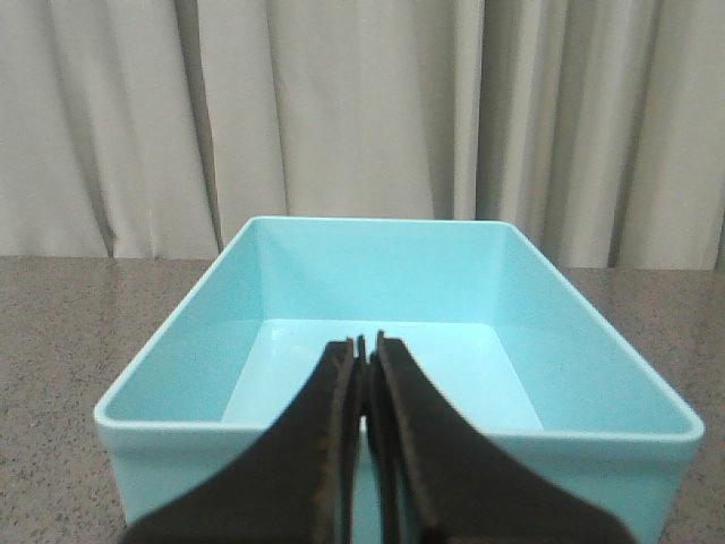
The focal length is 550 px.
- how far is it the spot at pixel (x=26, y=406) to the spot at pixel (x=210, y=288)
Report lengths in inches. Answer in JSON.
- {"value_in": 7}
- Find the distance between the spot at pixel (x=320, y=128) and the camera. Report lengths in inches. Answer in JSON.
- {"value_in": 27}
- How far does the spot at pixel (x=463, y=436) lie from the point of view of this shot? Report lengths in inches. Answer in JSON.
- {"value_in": 3}
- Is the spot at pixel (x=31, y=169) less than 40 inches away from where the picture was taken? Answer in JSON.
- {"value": true}
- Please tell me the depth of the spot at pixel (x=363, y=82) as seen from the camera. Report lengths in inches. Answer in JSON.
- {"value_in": 26}
